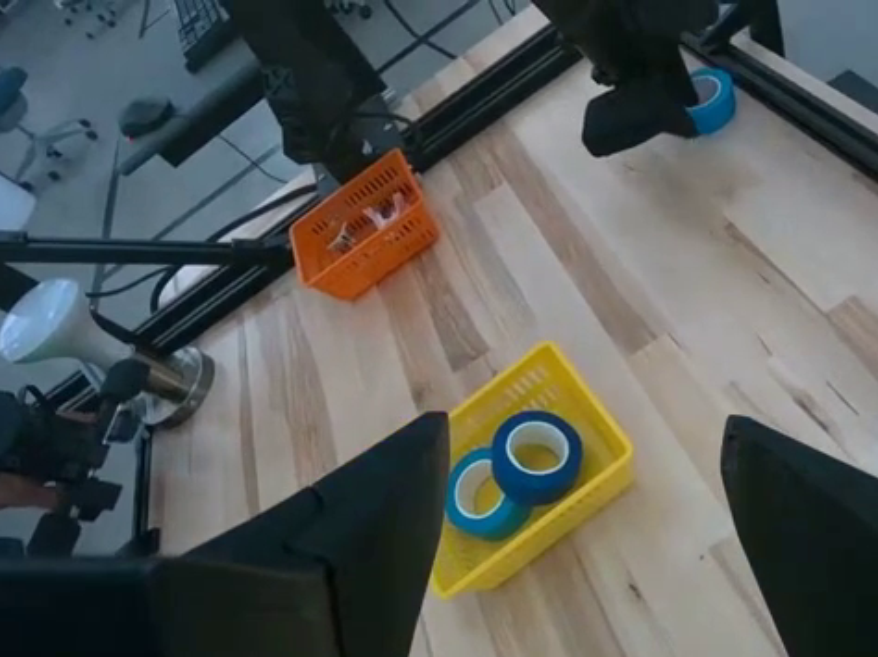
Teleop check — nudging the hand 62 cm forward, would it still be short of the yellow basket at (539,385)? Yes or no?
no
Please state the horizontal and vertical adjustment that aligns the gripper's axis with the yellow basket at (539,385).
left: 0.4 cm, then down: 13.5 cm
